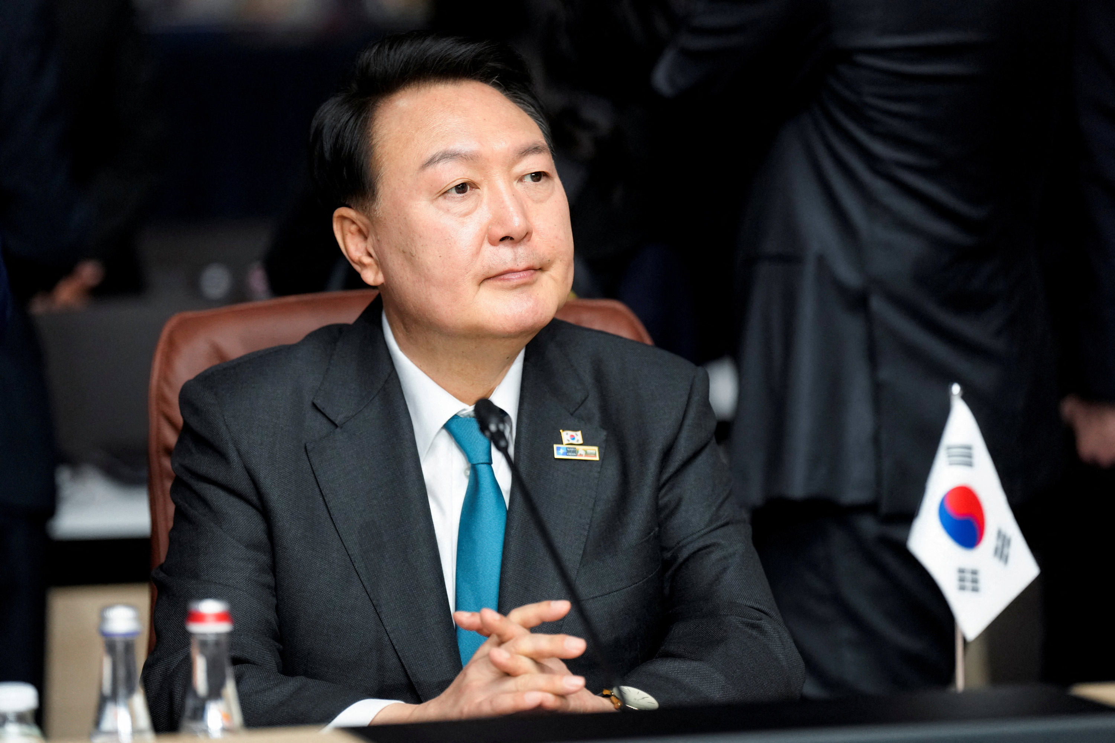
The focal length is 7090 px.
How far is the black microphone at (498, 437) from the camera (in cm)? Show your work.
Edge pixels: (490, 401), (616, 697)
Physical size across the view ≈ 23.8 cm
Size in pixels = √((616 − 490)² + (697 − 401)²) = 322 px
Distance = focal length × physical size ÷ size in pixels = 7090 × 23.8 ÷ 322 = 524.0 cm
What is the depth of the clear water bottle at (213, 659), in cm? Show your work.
Edge pixels: (211, 598), (211, 737)
Physical size across the view ≈ 9.9 cm
Size in pixels = 737 − 598 = 139 px
Distance = focal length × physical size ÷ size in pixels = 7090 × 9.9 ÷ 139 = 505.0 cm
